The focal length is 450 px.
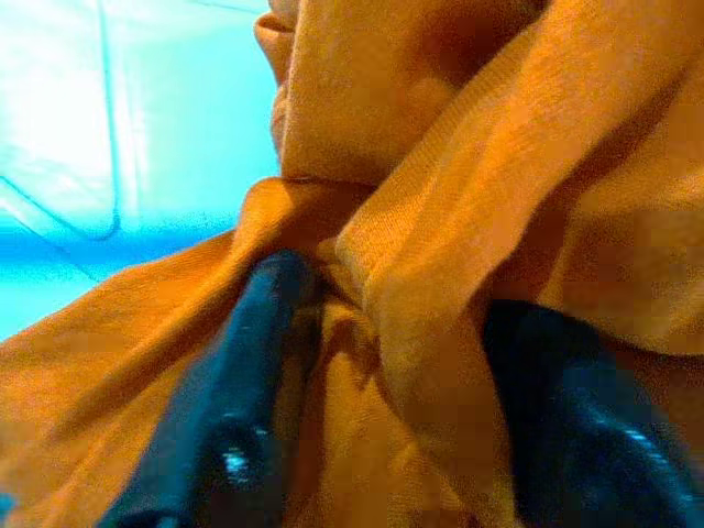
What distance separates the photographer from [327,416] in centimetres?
8.5

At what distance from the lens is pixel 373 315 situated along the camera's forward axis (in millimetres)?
68

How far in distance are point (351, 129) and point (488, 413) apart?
0.050 meters

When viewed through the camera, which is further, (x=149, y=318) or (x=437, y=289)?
(x=149, y=318)

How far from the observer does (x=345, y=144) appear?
7.8cm

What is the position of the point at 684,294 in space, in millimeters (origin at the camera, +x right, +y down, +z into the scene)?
(47, 4, 63)

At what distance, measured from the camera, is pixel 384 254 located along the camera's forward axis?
6.4 cm

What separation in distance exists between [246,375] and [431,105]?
0.158 ft

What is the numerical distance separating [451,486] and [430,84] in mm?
64

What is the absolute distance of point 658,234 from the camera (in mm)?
62

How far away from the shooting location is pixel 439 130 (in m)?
0.063

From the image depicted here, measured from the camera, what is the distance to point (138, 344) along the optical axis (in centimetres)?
9.1

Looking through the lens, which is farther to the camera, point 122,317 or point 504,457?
point 122,317

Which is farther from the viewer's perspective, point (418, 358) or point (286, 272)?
point (286, 272)

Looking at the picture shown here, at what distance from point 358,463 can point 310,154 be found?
57 mm

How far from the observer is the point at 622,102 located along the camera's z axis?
0.057 meters

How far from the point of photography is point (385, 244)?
65 mm

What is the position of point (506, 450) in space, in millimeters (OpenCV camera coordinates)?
(24, 29, 68)

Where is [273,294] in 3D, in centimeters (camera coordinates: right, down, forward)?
(-1.4, 0.6, 7.8)

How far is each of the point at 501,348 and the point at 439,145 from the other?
36mm
